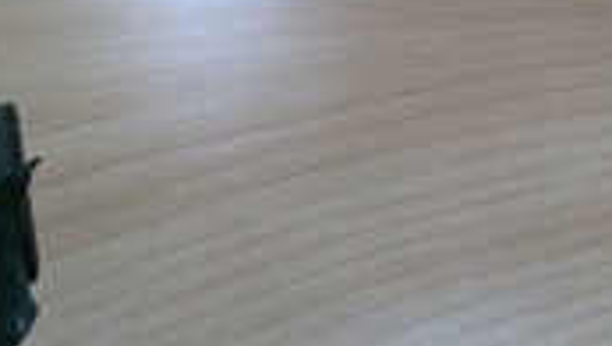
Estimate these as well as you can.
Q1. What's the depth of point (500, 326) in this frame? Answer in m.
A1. About 0.151m.

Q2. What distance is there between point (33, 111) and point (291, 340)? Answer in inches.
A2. About 3.0in.

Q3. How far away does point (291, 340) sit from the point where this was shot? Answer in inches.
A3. About 5.6in.

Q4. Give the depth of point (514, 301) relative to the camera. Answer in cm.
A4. About 15.5cm.

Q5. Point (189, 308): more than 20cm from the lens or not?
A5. No.

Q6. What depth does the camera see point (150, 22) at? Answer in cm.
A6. About 19.4cm.

